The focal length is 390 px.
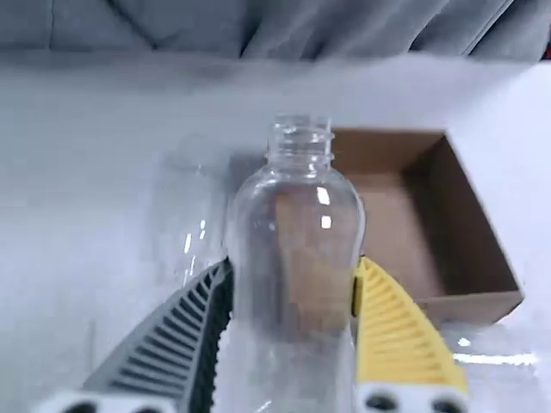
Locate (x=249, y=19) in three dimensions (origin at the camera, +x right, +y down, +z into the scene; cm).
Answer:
(-2.6, -18.1, 37.4)

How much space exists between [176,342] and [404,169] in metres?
0.300

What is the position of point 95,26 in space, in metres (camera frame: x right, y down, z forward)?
(-0.170, -0.170, 0.365)

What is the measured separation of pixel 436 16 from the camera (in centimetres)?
43.5

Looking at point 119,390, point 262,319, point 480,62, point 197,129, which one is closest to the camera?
point 119,390

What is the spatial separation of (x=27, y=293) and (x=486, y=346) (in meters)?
0.317

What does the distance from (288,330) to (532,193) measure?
342mm

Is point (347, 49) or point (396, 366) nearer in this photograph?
point (396, 366)

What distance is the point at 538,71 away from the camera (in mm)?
493

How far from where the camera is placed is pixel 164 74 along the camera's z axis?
402 millimetres

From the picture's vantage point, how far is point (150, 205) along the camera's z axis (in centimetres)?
31.1

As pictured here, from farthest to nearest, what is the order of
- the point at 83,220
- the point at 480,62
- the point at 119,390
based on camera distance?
the point at 480,62 > the point at 83,220 > the point at 119,390

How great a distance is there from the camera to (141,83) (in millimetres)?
391

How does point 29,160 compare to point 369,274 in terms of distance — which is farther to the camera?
point 29,160

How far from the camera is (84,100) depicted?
0.369 meters

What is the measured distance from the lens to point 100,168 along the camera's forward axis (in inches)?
12.84

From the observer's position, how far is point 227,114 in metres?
0.382

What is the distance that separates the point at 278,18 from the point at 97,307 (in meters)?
0.299

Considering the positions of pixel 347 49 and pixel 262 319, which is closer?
pixel 262 319

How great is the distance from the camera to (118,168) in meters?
0.328

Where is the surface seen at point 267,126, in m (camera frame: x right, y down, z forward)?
(-0.009, -0.080, 0.379)

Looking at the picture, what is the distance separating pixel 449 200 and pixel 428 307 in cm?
11.3

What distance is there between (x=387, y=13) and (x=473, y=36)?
0.427 feet
